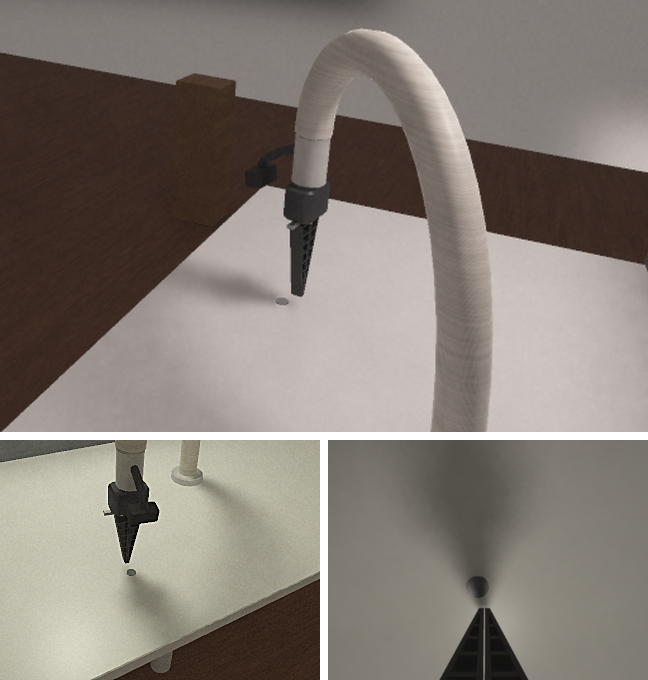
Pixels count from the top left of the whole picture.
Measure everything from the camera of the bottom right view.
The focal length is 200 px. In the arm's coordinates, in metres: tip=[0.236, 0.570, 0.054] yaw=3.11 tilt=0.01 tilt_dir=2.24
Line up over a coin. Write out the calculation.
Coin: at (477, 586)
Spot straight below the gripper: (484, 608)
Offset right in the image ≈ -0.006 m
Offset up in the image ≈ 0.021 m
Image right, in the arm's axes = (cos(yaw), sin(yaw)) = (cos(3.11), sin(3.11)) = (-1.000, 0.032)
Image up, in the arm's axes = (-sin(yaw), cos(yaw)) = (-0.032, -1.000)
Move = offset right * image right + offset up * image up = -0.006 * (-1.000, 0.032) + 0.021 * (-0.032, -1.000) = (0.005, -0.021) m
Target = tip + move = (0.236, 0.570) + (0.005, -0.021) = (0.241, 0.549) m
Length of the move = sqrt(0.005^2 + (-0.021)^2) = 0.022 m
Already lined up (within 0.02 m)? 0.022 >= 0.02, so no
